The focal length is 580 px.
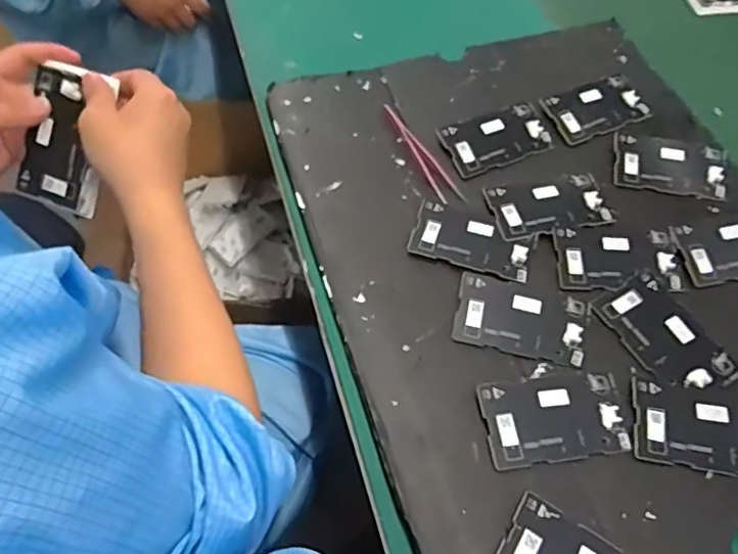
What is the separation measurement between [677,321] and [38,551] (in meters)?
0.422

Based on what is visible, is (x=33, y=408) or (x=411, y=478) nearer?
(x=33, y=408)

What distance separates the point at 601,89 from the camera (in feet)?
1.884

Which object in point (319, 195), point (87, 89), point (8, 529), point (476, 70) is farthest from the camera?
point (476, 70)

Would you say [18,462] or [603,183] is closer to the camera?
[18,462]

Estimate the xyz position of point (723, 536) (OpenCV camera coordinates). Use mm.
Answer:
(220, 161, 363)

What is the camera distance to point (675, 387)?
0.410 metres

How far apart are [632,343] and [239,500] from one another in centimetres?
29.8

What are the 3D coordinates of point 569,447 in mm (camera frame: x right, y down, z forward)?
(134, 114, 390)

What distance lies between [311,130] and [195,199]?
0.520 m

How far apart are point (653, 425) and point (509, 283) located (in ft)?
0.462

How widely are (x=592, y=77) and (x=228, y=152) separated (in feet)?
2.173

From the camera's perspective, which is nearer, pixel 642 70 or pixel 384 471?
pixel 384 471

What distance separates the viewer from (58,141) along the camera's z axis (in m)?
0.455

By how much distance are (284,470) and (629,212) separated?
1.140 feet

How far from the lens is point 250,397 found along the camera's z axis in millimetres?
409

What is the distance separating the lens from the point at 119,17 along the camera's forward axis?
2.863 feet

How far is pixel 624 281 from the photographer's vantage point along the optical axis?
45.8 centimetres

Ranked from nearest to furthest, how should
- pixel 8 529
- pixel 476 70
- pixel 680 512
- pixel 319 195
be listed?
pixel 8 529
pixel 680 512
pixel 319 195
pixel 476 70

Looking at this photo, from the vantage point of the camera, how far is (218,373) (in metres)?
0.398

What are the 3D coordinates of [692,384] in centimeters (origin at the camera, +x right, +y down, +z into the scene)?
(22.8, 7.6, 41.2)

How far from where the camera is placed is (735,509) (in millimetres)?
371

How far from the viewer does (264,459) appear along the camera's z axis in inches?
13.99
